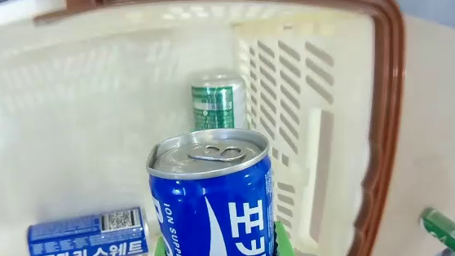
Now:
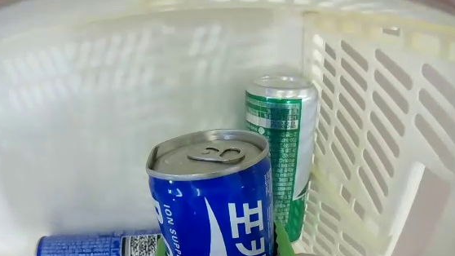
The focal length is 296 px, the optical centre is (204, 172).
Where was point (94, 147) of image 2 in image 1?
[75, 141]
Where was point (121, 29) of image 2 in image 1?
[95, 46]
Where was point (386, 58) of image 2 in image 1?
[284, 45]
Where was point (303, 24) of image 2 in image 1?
[231, 35]
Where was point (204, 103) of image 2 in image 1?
[160, 99]
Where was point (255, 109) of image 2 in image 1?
[199, 97]
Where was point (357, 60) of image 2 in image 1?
[268, 52]
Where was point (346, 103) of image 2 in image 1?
[265, 84]
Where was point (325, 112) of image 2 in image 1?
[253, 97]
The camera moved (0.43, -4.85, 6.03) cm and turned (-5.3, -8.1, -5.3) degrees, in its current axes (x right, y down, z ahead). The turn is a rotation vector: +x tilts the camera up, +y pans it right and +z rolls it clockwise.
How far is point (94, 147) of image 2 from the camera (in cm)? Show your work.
Same point in image 1: (75, 141)
Lens distortion: too large to triangulate
Depth ≈ 23.5 cm
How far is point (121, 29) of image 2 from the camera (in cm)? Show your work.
Same point in image 1: (95, 46)
Lens distortion: too large to triangulate
Depth ≈ 19.1 cm
